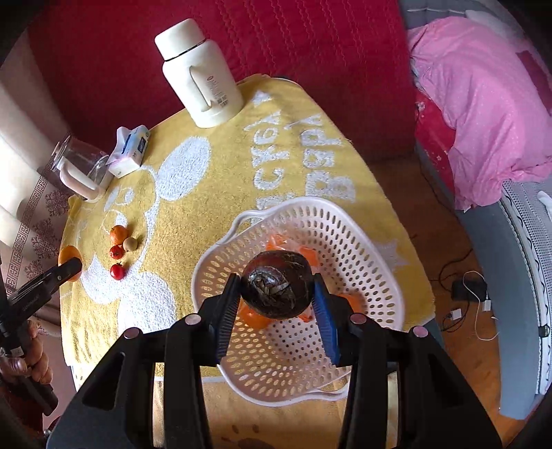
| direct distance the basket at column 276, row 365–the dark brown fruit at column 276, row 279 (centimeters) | 15 |
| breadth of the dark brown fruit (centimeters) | 4 |
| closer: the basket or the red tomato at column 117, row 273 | basket |
